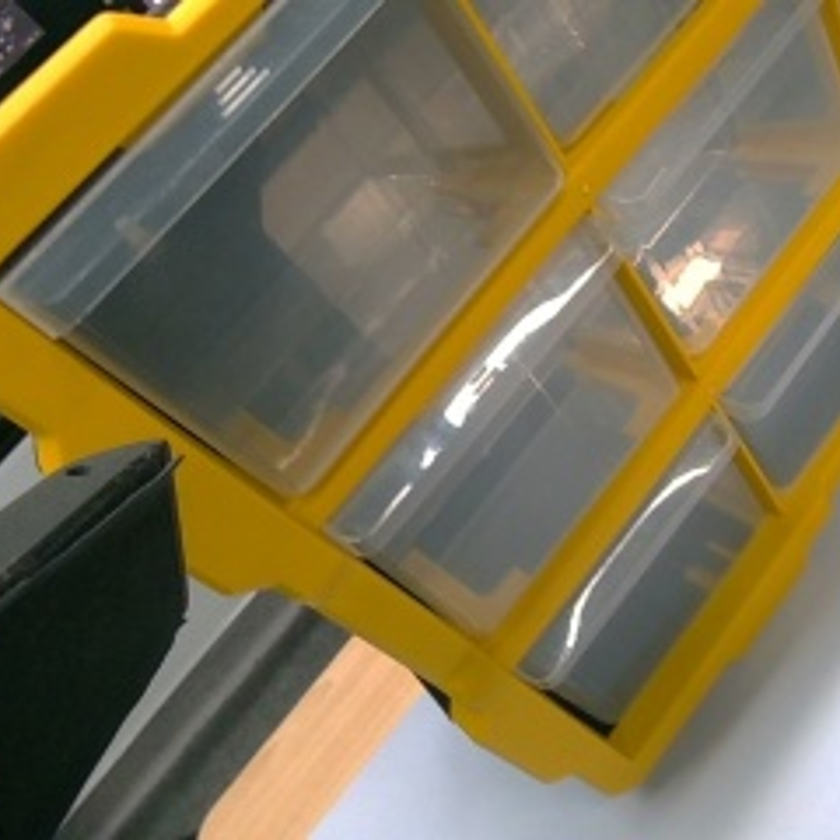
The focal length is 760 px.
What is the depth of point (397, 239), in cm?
18.5
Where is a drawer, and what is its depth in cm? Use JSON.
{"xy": [257, 271], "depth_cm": 16.9}
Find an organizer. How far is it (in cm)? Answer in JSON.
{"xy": [512, 271], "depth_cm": 20.8}
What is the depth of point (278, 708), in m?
1.398
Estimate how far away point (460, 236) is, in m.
0.194
